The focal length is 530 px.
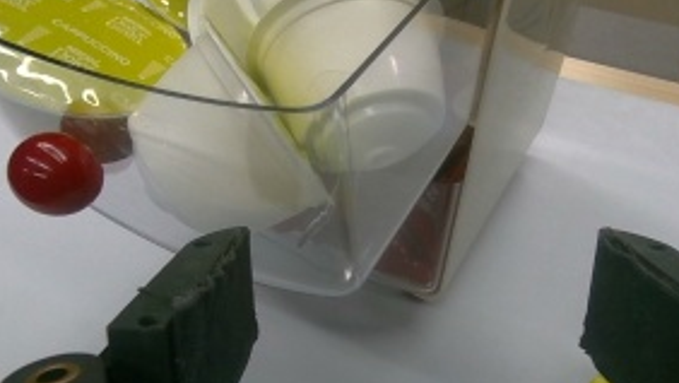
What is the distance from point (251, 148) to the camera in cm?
11.1

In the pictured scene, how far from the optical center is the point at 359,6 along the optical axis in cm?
12.4

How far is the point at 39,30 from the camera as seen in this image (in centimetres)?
13.9

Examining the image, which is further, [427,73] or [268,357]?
[268,357]

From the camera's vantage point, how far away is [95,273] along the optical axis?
0.249m

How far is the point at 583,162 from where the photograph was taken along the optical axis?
323 mm

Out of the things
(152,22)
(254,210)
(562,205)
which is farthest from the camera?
(562,205)

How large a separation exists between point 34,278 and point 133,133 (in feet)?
0.566

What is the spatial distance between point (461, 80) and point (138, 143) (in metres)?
0.086

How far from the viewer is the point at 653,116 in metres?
0.367

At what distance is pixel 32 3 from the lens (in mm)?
144

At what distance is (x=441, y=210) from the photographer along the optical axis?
0.607ft

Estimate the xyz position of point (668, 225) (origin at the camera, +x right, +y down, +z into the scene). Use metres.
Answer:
(0.184, 0.019, 0.280)

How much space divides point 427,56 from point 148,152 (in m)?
0.068

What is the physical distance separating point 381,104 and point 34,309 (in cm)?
19.5

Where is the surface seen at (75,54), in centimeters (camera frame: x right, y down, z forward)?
(-6.6, -3.4, 13.8)

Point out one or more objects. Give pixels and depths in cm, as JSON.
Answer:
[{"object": "red knob", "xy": [54, 174], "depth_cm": 10.7}]

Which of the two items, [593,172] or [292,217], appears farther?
[593,172]
